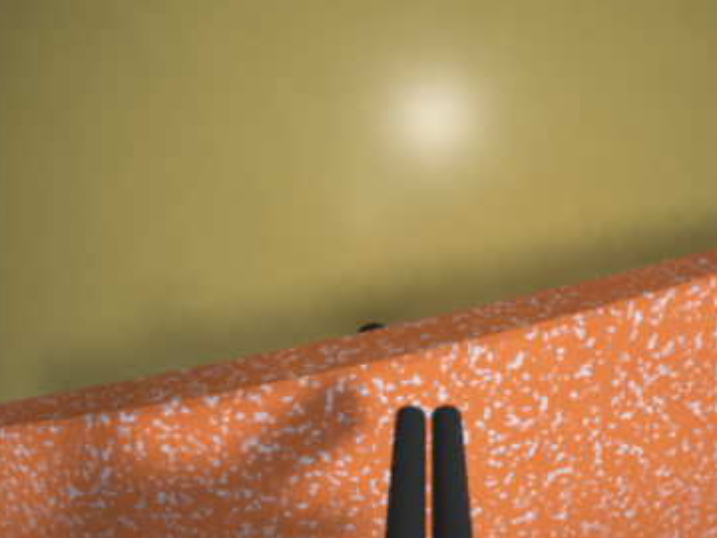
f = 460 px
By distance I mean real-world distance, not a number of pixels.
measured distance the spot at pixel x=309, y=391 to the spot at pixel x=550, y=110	1080 mm
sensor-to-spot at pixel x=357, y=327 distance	1096 mm
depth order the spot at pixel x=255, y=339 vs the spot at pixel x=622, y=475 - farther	The spot at pixel x=255, y=339
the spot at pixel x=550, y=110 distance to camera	998 mm
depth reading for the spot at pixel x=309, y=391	122 mm
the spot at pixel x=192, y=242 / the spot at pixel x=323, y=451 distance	1005 mm
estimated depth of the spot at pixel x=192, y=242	1047 mm
